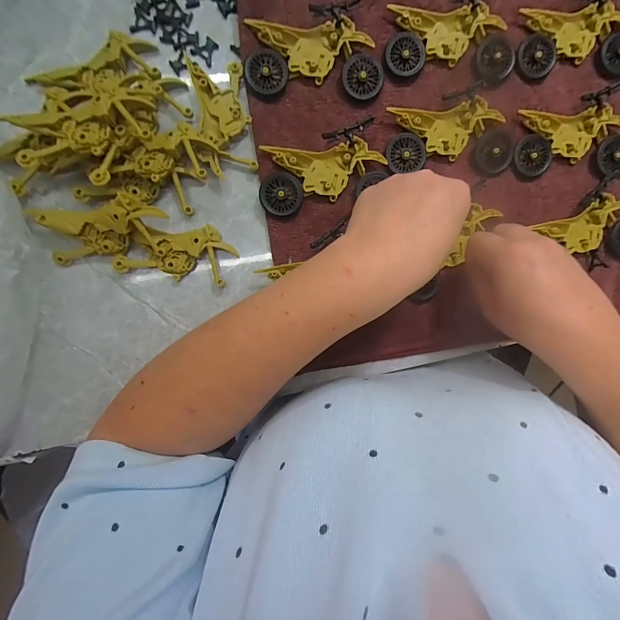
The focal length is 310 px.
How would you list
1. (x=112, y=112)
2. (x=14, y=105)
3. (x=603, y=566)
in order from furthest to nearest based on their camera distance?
(x=14, y=105) → (x=112, y=112) → (x=603, y=566)

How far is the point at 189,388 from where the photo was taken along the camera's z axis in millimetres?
196

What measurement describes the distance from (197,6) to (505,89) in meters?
0.29

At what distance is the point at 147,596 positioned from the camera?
5.98 inches

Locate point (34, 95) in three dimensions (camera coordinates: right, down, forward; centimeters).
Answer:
(-24.0, -18.6, 27.3)

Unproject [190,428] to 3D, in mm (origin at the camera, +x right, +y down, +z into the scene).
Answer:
(-76, 75, 199)

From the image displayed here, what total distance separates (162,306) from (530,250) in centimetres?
29.2

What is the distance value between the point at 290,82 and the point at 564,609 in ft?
1.23

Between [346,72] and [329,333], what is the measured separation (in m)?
0.24

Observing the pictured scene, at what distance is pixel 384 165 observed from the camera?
11.07 inches

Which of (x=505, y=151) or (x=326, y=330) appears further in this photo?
(x=505, y=151)

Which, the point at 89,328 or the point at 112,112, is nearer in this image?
the point at 112,112

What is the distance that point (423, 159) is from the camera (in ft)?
0.93

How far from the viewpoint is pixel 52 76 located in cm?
25.3

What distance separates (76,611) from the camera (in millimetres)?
146

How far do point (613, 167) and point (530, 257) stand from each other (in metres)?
0.20

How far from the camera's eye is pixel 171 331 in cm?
27.8

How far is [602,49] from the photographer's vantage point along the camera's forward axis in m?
0.30

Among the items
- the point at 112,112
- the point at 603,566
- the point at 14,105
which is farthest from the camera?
the point at 14,105

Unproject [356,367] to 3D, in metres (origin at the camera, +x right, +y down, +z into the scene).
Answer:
(0.044, 0.055, 0.297)

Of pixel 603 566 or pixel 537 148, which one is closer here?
pixel 603 566

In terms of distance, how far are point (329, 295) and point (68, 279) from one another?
0.24 m

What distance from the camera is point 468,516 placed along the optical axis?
6.26 inches
